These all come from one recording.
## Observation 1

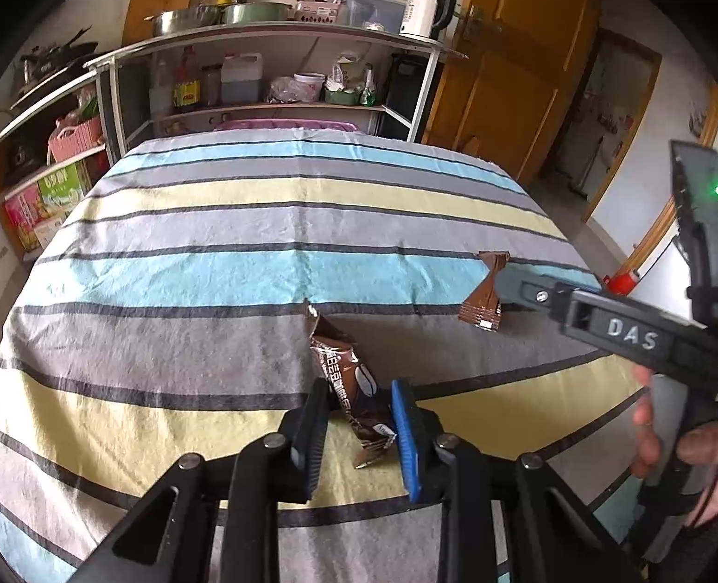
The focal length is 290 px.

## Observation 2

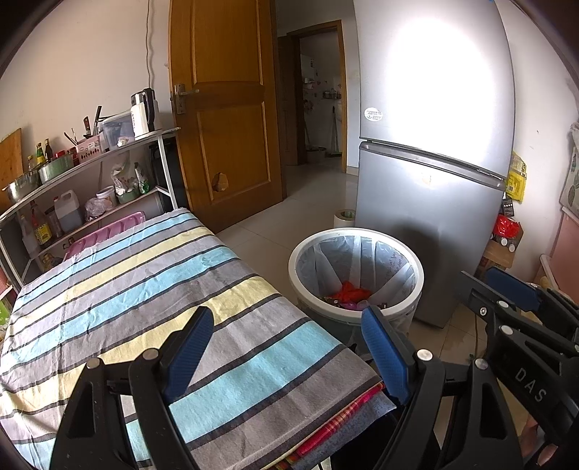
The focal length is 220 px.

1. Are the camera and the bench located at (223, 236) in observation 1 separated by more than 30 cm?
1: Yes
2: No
2
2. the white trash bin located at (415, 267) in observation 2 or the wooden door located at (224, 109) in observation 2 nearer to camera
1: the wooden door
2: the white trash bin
2
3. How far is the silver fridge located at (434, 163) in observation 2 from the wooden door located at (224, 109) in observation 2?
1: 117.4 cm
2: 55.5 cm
1
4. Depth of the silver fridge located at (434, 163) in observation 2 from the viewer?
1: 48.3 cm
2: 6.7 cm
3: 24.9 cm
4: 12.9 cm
1
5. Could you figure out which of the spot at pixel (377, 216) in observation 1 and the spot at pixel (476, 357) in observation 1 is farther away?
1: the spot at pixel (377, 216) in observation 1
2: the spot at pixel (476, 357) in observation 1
1
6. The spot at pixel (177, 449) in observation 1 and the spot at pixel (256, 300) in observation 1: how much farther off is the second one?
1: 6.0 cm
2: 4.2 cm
1
